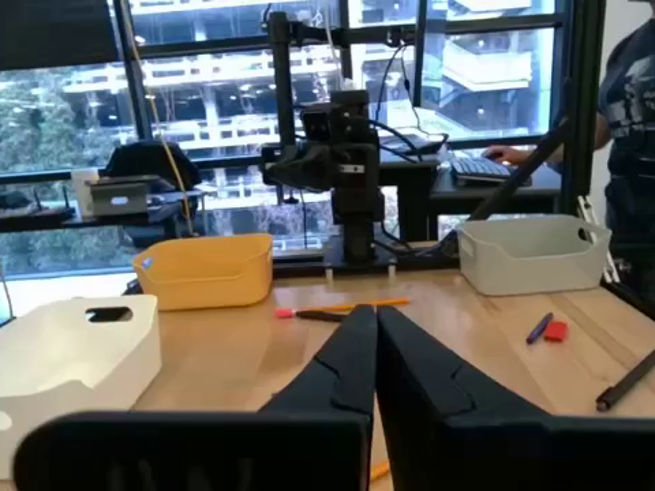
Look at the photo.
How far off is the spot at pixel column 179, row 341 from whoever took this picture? About 0.6 m.
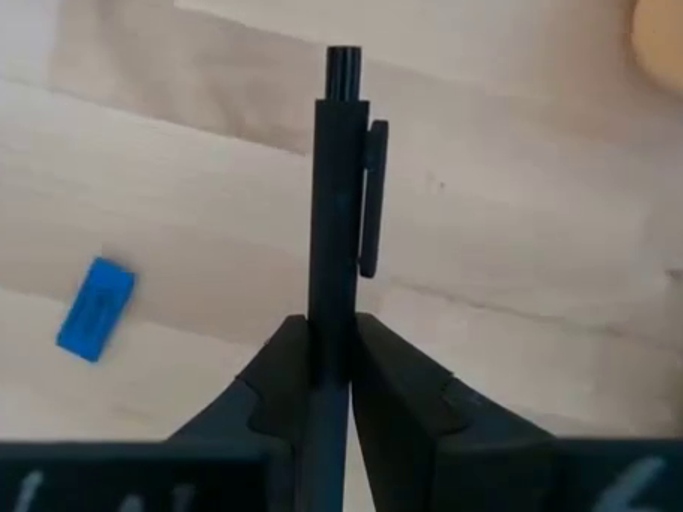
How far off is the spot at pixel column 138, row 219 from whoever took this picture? About 0.2 m.
